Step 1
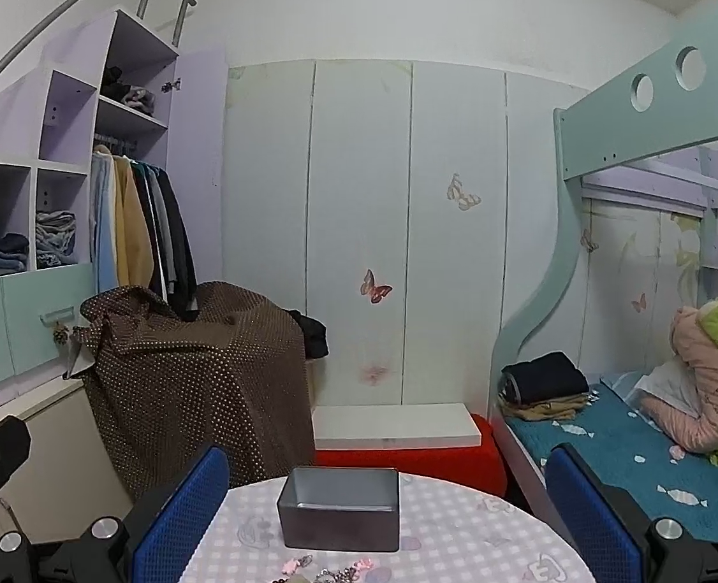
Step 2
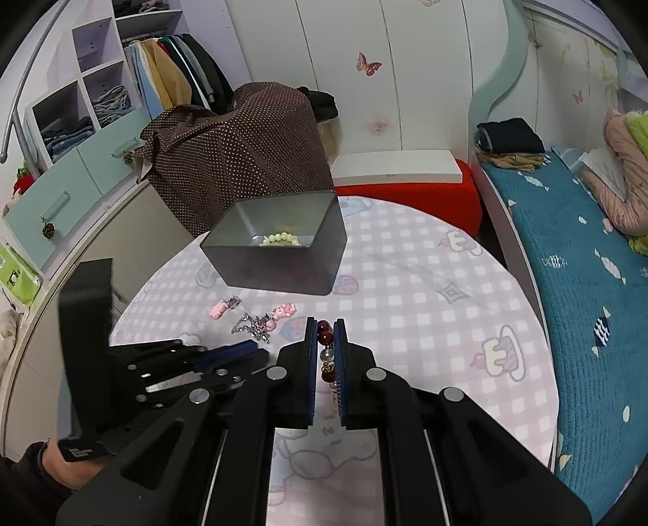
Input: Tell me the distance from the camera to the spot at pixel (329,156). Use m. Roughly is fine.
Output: 1.2 metres
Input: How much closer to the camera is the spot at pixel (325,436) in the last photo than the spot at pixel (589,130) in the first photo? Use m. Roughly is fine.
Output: 1.0 metres
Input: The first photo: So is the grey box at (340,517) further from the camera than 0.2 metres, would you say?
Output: yes
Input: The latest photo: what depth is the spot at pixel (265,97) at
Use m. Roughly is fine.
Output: 0.7 metres
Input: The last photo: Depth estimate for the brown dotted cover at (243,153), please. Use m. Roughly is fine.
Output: 0.6 metres
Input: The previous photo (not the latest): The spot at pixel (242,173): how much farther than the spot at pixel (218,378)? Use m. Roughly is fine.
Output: 0.7 metres
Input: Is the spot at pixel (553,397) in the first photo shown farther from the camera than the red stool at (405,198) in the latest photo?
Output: yes
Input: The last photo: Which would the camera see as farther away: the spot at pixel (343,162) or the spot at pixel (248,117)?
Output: the spot at pixel (343,162)
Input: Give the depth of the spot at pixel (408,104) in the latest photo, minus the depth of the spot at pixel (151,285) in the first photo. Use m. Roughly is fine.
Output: -0.2 metres
